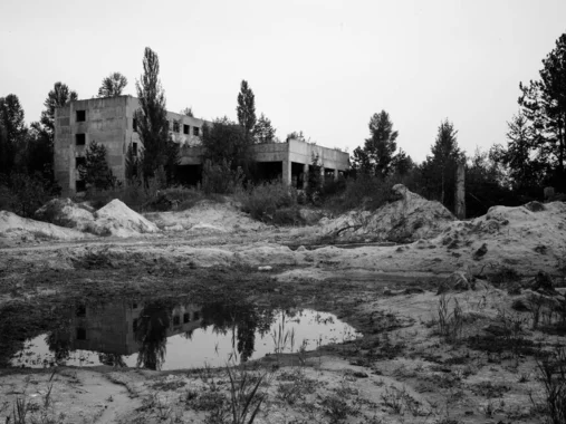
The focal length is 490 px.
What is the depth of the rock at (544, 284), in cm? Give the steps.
Opposite edges: (527, 285), (554, 285)
Real size ≈ 31.0 cm
Size in pixels = 554 − 527 = 27 px
Depth = focal length × real size / size in pixels = 490 × 31.0 / 27 = 562.6 cm
